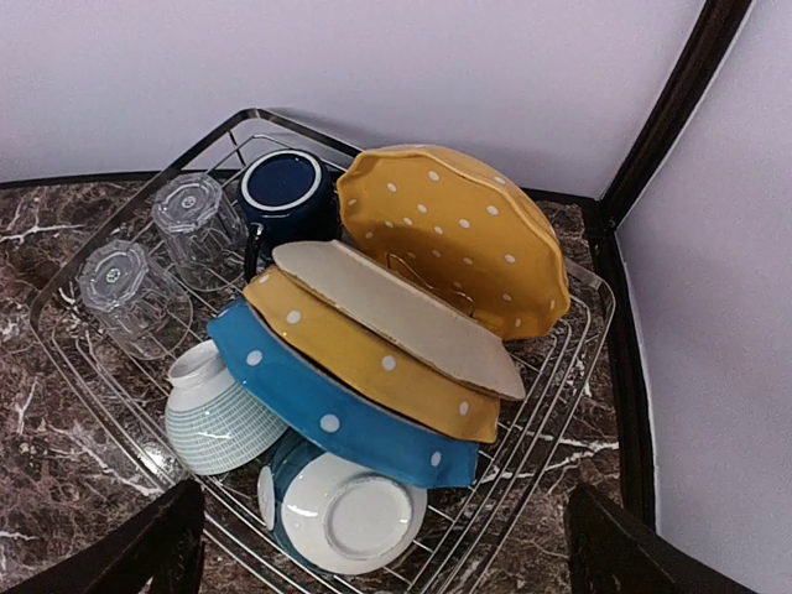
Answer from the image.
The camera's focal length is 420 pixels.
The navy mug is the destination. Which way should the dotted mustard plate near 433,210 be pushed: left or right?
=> Left
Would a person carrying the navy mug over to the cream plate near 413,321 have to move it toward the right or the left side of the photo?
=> Right
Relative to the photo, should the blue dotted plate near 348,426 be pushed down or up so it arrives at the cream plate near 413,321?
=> Up
